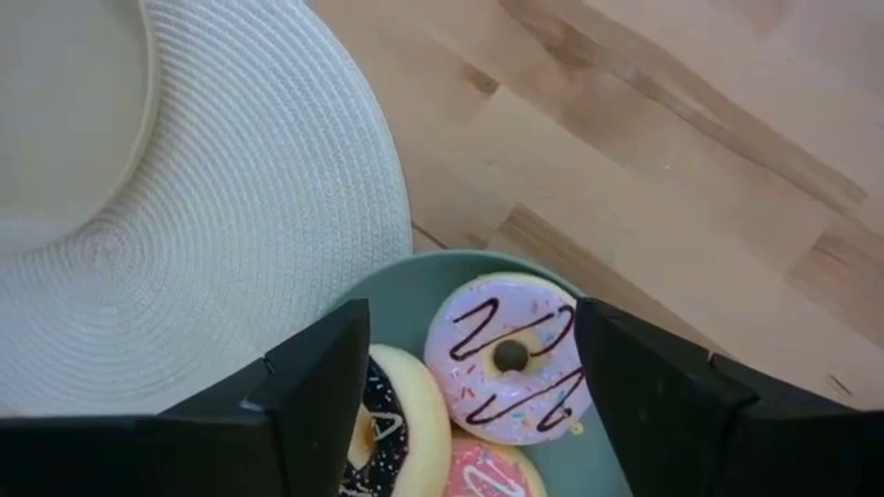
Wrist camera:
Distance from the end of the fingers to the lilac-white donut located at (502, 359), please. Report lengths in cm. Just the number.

10.4

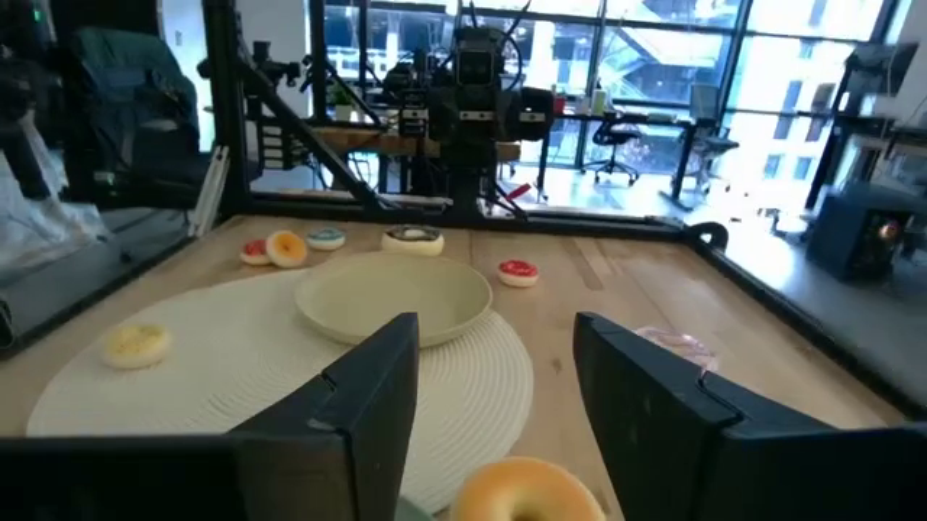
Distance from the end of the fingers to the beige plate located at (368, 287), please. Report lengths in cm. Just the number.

42.9

